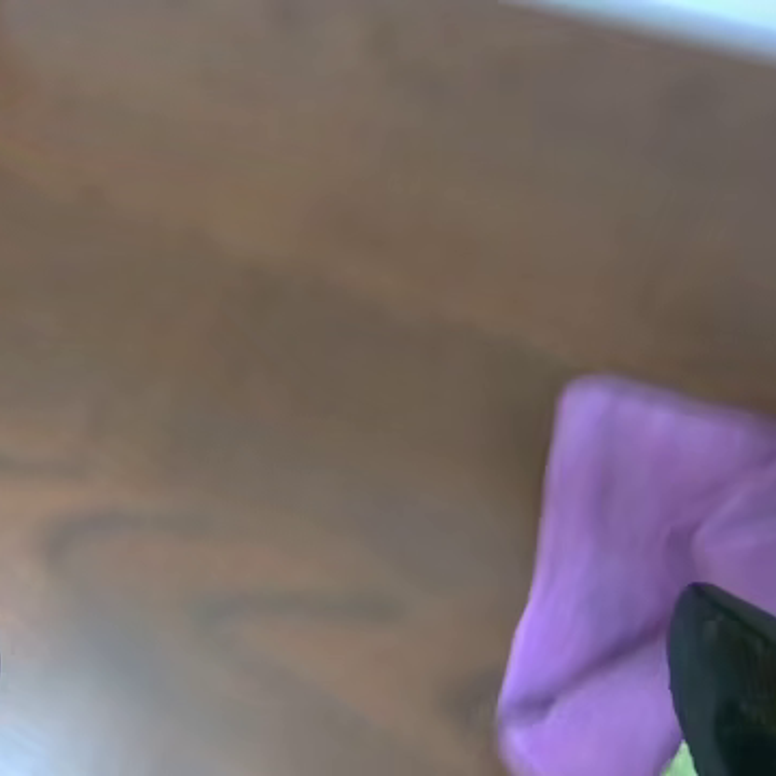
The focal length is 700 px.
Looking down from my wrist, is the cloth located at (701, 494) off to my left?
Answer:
no
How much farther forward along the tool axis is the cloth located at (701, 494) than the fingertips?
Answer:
roughly 25.5 cm
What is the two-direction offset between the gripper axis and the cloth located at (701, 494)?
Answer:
right by 21.0 cm and down by 14.4 cm
